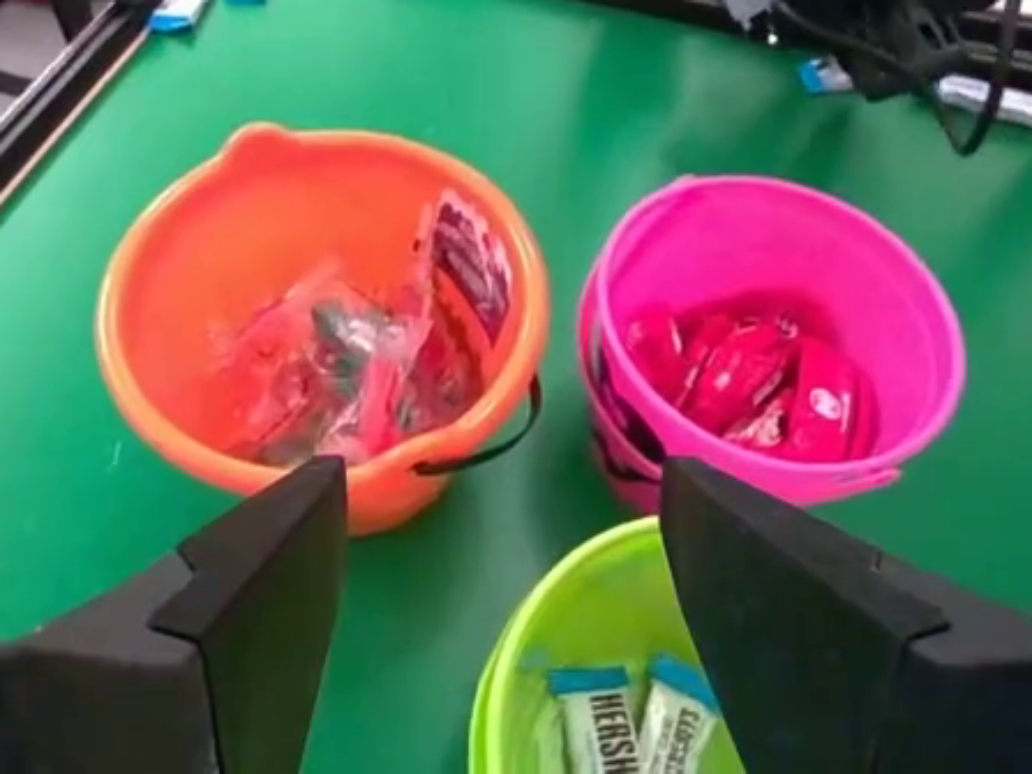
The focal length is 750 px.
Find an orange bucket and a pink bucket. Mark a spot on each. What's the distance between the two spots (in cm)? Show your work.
Orange bucket: pixel (298, 199), depth ≈ 33.7 cm
Pink bucket: pixel (721, 239), depth ≈ 36.2 cm
Difference in the image plane ≈ 20.0 cm
Depth difference = 36.2 - 33.7 = 2.5 cm
Straight-line distance = √(difference in the image plane² + depth difference²) = √(20.0² + 2.5²) = 20.2 cm
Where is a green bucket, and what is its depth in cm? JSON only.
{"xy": [596, 615], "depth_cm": 29.2}
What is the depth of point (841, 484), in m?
0.27
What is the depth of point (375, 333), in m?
0.32
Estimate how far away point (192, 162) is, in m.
0.50
